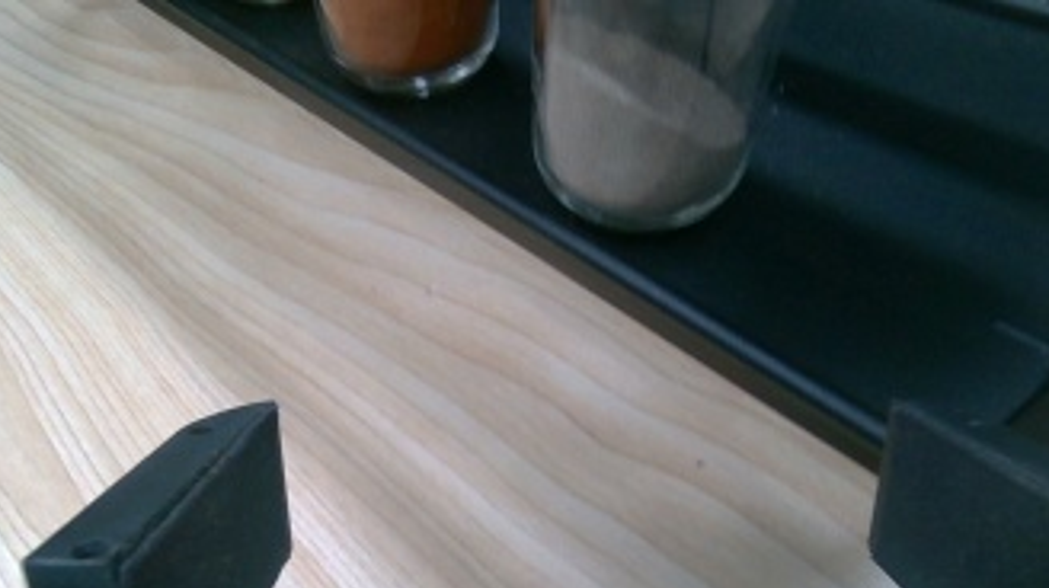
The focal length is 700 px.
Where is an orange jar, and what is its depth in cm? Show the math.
Location: (410, 46)
Opposite edges: (331, 47), (490, 47)
Span in the image = 490 − 331 = 159 px
Real span ≈ 5.2 cm
Depth = focal length × real span ÷ span in the image = 700 × 5.2 ÷ 159 = 22.9 cm
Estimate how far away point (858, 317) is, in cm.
17.7
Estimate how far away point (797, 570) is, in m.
0.155
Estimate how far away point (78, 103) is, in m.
0.267
